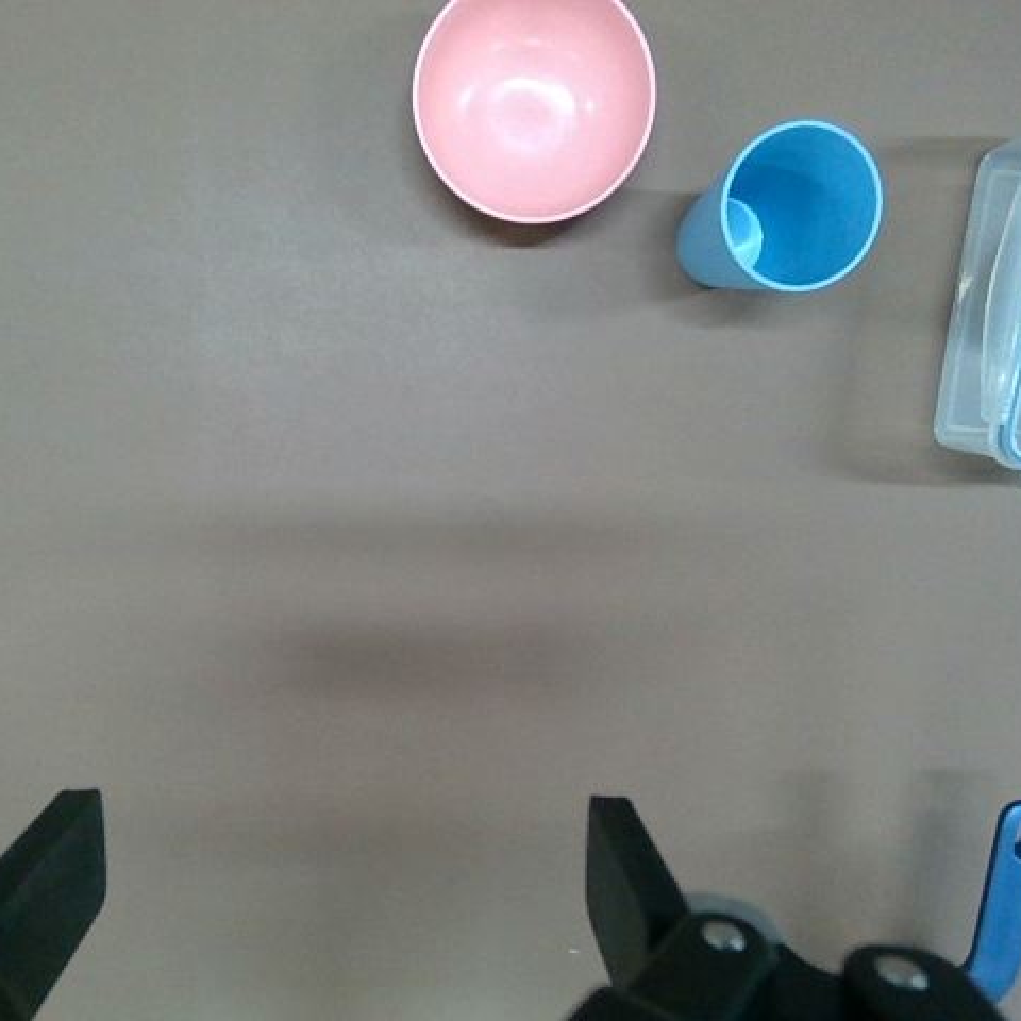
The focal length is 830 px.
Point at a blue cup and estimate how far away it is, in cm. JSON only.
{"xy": [788, 222], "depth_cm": 48.5}
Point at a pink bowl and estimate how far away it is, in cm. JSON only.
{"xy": [532, 90], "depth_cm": 48.5}
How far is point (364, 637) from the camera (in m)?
0.551
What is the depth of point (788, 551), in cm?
54.9
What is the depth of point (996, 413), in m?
0.474
